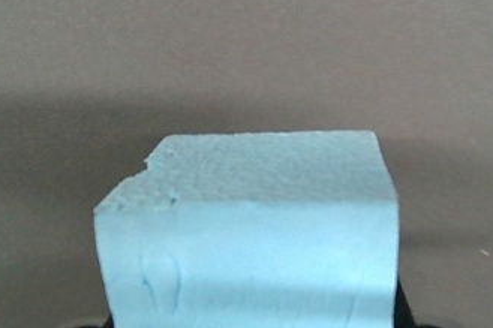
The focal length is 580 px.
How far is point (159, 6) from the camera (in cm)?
18.6
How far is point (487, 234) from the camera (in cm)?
20.1
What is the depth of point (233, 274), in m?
0.11
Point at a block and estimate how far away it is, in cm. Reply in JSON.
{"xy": [247, 249], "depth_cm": 11.0}
